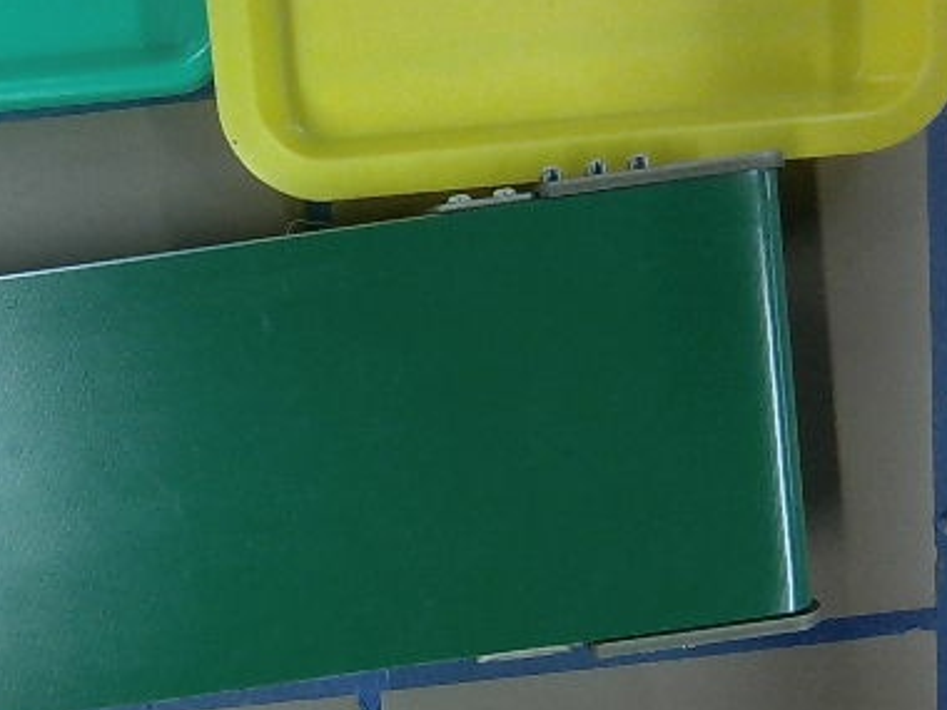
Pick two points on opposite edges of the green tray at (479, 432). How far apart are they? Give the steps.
Physical size ≈ 14.7 cm
Edge pixels: (128, 263), (189, 693)
Size in pixels = √((189 − 128)² + (693 − 263)²) = 434 px
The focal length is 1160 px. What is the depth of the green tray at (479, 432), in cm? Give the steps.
Distance = focal length × physical size ÷ size in pixels = 1160 × 14.7 ÷ 434 = 39.3 cm
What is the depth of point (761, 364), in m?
0.385
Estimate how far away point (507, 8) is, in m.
0.431
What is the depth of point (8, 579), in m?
0.394
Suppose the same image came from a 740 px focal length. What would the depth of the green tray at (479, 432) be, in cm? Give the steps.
Distance = focal length × physical size ÷ size in pixels = 740 × 14.7 ÷ 434 = 25.1 cm
